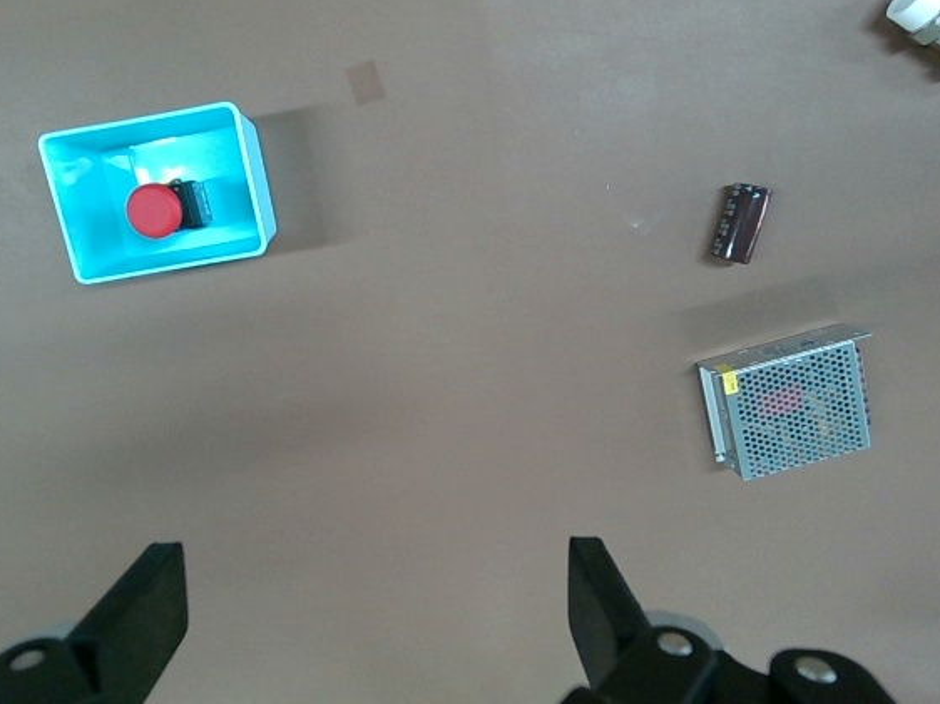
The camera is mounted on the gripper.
**Please find the distance between the red button and the gripper's fingertips. Report lengths in mm. Just the number.**
360

